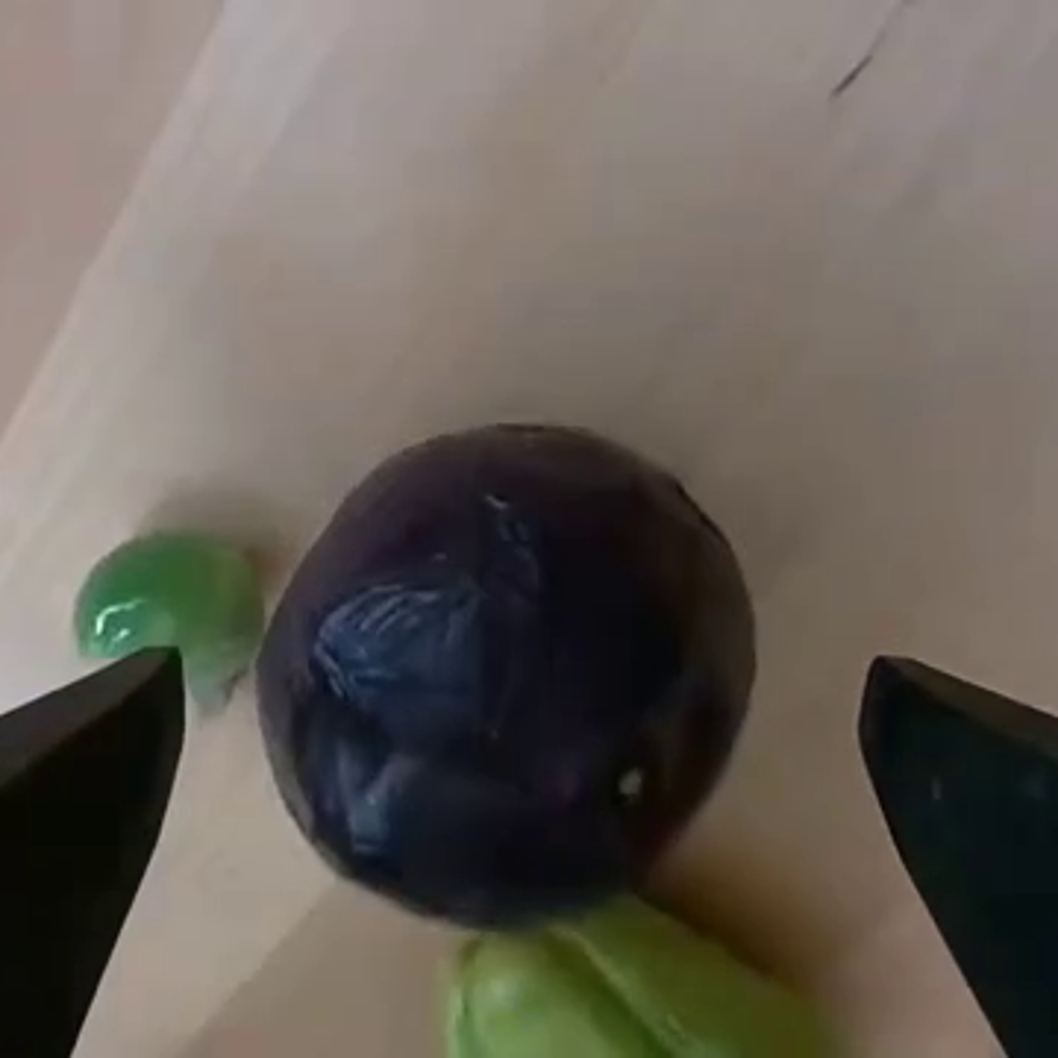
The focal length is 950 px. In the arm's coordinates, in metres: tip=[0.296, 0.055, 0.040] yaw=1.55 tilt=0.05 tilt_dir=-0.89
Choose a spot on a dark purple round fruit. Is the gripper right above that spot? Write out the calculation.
Dark purple round fruit: at (506, 677)
Spot straight below the gripper: (499, 704)
Error right in the picture ≈ 0.001 m
Error up in the picture ≈ 0.006 m
Picture right, in the arm's axes = (cos(yaw), sin(yaw)) = (cos(1.55), sin(1.55)) = (0.021, 1.000)
Picture up, in the arm's axes = (-sin(yaw), cos(yaw)) = (-1.000, 0.021)
Move = error right × picture right + error up × picture up = 0.001 × (0.021, 1.000) + 0.006 × (-1.000, 0.021) = (-0.006, 0.001) m
Goal = tip + move = (0.296, 0.055) + (-0.006, 0.001) = (0.290, 0.056) m
Length of the move = √((-0.006)² + 0.001²) = 0.006 m
Lined up (within 0.02 m)? 0.006 < 0.02, so yes
